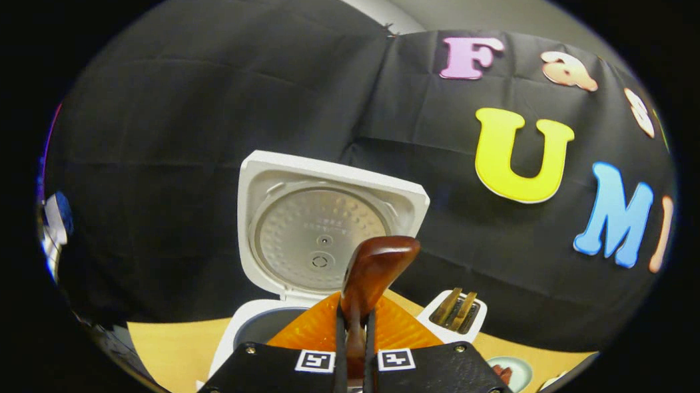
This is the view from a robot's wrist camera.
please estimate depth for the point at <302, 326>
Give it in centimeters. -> 8.9 centimeters
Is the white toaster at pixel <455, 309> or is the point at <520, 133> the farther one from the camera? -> the point at <520, 133>
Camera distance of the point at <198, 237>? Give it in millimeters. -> 738 millimeters
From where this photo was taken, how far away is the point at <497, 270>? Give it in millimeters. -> 510 millimeters
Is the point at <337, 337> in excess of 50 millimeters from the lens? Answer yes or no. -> yes
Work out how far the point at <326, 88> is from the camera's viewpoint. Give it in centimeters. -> 87.9 centimeters
